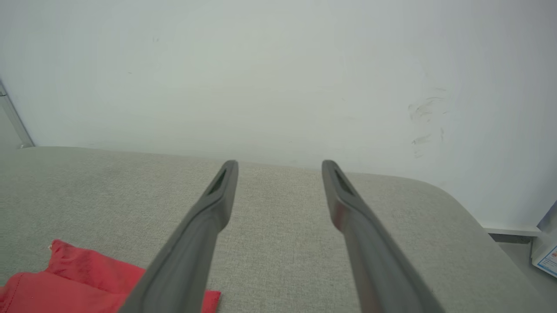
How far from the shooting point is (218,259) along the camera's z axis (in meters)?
0.257

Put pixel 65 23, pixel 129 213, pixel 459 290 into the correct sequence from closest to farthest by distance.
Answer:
pixel 459 290
pixel 129 213
pixel 65 23

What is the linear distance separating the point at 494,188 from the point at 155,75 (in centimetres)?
108.5

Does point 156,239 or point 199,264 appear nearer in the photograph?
point 199,264

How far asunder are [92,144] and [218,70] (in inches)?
23.11

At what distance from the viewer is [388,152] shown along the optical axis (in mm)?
623

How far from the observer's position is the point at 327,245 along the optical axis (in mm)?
283

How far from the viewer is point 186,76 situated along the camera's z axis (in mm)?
599

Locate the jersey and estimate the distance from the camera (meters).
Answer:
(65,282), 0.200 meters

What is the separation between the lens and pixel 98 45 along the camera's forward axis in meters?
0.590

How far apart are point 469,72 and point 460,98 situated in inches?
2.49

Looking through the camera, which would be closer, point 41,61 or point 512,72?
point 512,72

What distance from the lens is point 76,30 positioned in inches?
22.75

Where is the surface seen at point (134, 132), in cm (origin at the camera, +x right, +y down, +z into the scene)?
(-48.2, -7.3, 71.0)

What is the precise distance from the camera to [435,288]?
0.239m

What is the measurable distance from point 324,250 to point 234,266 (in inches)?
4.55

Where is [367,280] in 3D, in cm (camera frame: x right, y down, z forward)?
(2.5, 3.6, 5.9)

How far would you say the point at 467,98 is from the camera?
52.8 cm
